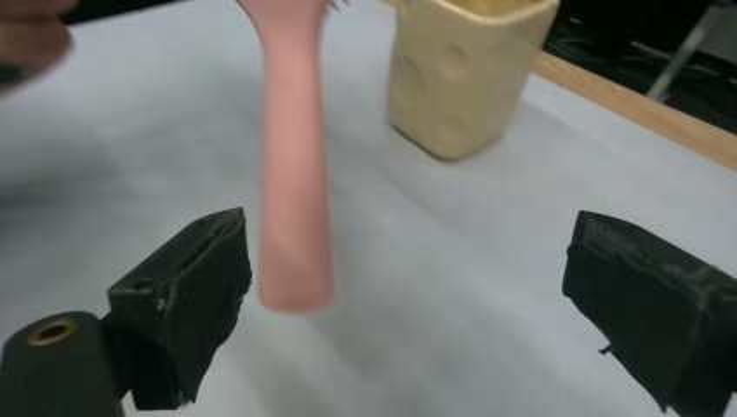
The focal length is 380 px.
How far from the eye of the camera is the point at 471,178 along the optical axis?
0.925 ft

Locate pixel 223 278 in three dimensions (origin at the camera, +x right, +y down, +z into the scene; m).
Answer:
(-0.030, 0.014, 0.078)

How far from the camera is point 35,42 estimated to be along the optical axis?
0.148 m

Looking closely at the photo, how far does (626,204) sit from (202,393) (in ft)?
0.981

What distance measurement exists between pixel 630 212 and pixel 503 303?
13.2 centimetres

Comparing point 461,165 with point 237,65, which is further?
point 237,65

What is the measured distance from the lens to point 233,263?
8.3 centimetres

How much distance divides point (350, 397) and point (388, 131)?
0.204 meters

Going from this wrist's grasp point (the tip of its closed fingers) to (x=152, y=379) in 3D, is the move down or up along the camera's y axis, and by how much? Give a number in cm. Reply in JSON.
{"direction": "down", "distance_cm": 2.1}

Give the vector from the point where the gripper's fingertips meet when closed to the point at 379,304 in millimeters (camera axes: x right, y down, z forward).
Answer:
(-2, 46, 101)

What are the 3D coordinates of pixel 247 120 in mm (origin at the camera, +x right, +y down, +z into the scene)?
(-98, -73, 310)

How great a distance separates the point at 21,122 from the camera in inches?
11.55

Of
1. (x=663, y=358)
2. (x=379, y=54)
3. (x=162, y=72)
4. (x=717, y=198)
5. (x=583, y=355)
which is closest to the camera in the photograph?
(x=663, y=358)

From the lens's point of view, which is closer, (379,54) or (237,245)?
(237,245)

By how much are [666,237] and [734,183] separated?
10.0cm

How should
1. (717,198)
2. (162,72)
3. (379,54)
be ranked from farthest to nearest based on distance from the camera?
(379,54) → (162,72) → (717,198)

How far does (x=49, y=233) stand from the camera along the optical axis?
23.1 cm

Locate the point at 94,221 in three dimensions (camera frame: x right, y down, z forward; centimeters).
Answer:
(-17.3, 0.8, 23.8)

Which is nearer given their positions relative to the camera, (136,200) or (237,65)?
(136,200)

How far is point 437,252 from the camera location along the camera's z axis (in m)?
0.238

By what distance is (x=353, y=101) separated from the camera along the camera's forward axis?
0.336m

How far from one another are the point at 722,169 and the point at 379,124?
281 millimetres

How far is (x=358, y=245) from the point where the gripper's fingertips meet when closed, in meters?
0.127

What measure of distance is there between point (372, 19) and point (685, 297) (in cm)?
45.1

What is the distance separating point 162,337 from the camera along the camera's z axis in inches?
2.38

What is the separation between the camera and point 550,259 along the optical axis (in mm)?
239

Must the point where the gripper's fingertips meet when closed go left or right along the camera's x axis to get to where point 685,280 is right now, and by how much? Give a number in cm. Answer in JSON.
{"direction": "right", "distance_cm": 4.5}
